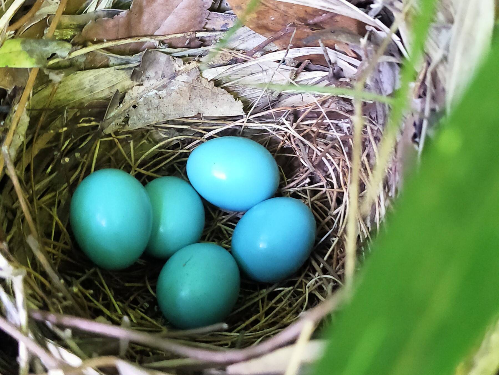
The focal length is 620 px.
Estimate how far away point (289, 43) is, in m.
0.180
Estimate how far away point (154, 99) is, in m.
0.191
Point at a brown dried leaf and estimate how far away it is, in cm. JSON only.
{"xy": [173, 94], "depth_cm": 19.1}
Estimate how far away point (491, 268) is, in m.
0.087
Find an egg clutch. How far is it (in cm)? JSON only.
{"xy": [181, 226], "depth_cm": 18.1}
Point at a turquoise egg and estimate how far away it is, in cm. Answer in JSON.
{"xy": [111, 218], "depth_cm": 16.6}
